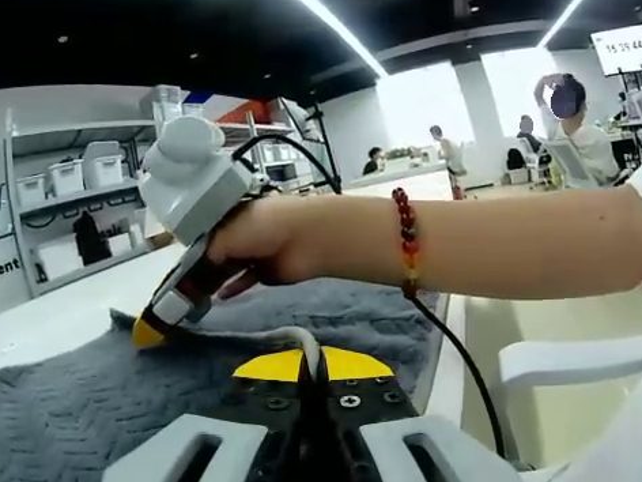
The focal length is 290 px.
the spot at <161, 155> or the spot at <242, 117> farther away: the spot at <242, 117>
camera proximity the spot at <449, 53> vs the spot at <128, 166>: the spot at <128, 166>
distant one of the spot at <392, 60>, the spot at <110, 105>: the spot at <392, 60>
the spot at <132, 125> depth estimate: 2.0 meters
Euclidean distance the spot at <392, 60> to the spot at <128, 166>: 4.6 meters
